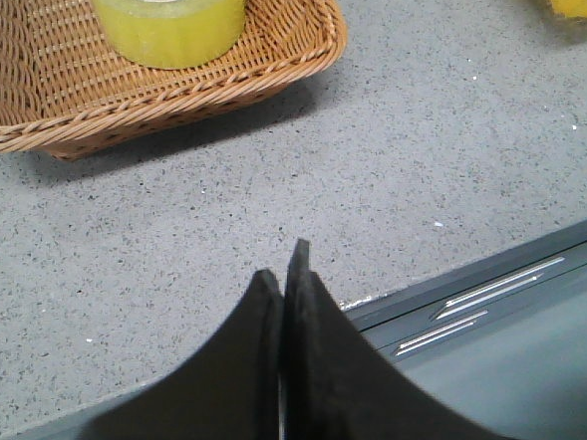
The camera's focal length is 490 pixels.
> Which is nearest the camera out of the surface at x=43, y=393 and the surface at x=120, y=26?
surface at x=43, y=393
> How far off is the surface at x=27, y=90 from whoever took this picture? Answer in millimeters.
340
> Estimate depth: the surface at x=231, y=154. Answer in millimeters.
346
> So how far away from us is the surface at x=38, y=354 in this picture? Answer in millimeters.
285
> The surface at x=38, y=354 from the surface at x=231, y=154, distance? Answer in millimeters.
171
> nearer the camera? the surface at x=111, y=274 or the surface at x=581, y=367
surface at x=111, y=274
